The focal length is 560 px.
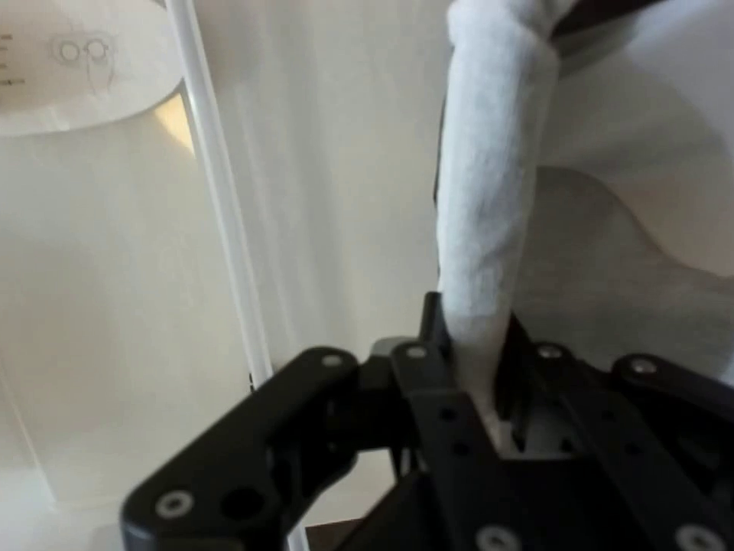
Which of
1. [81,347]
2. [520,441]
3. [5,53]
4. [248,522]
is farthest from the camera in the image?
[81,347]

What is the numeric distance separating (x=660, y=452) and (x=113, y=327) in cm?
29.5

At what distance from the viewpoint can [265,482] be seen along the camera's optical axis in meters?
0.088

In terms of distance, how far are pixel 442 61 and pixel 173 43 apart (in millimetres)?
136

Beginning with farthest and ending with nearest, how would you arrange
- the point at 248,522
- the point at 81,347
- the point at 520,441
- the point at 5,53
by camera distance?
the point at 81,347
the point at 5,53
the point at 520,441
the point at 248,522

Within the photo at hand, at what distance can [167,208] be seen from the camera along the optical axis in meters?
0.299

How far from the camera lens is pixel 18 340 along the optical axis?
1.025ft

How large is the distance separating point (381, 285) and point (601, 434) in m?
0.232

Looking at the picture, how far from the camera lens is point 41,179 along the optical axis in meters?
0.289

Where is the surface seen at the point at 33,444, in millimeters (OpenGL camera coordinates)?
(-200, -101, -331)

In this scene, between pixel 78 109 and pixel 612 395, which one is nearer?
pixel 612 395

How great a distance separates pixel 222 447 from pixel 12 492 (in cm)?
32.7

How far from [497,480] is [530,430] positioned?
4.3cm

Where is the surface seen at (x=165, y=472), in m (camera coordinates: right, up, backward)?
(-0.032, -0.032, -0.089)

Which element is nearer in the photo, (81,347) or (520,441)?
(520,441)

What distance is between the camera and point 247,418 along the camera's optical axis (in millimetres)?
102

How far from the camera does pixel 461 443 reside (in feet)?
0.298

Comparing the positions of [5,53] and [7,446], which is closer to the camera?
[5,53]

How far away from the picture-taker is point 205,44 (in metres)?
0.277

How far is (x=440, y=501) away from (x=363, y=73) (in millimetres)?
255

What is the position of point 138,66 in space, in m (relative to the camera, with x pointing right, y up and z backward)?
(-0.112, 0.103, -0.273)

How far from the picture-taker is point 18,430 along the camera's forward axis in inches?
12.89

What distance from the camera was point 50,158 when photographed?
0.286 m
